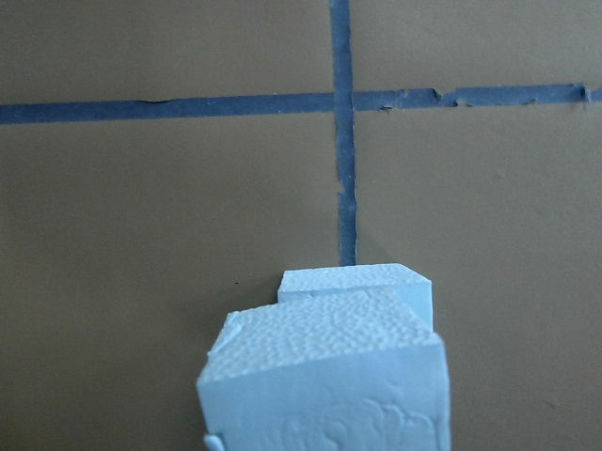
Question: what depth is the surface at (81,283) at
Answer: 22.6 cm

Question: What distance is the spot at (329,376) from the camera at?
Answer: 10.7 cm

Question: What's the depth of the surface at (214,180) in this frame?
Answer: 22.6 cm

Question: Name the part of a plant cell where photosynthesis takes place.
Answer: The chloroplast

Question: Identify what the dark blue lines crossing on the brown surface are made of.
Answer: They look like strips of blue adhesive tape.

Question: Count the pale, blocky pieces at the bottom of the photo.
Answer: Two

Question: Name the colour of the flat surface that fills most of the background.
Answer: Brown

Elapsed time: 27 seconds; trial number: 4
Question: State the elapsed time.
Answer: 27 seconds

